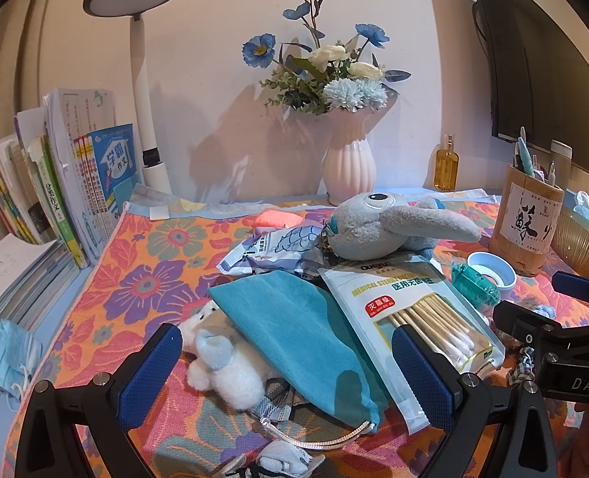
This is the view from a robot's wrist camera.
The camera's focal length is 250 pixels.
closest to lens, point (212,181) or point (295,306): point (295,306)
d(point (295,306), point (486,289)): 17 cm
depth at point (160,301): 23 cm
